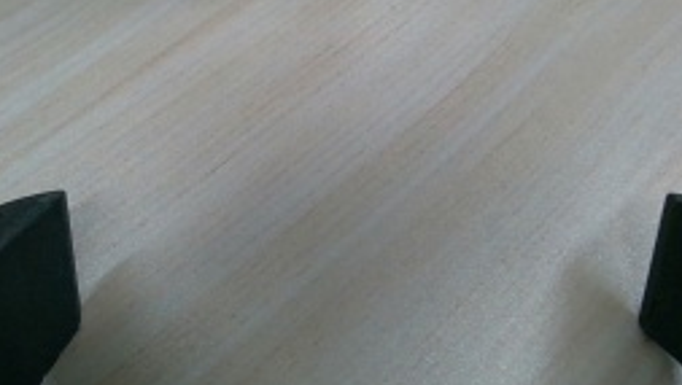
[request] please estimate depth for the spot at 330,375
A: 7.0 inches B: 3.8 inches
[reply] B
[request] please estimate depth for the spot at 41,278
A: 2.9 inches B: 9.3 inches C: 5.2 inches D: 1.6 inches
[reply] A
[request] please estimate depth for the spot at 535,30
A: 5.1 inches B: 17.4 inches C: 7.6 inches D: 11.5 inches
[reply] A
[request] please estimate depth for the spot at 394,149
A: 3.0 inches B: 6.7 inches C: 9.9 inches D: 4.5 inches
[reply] D
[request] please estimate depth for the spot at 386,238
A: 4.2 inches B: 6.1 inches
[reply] A
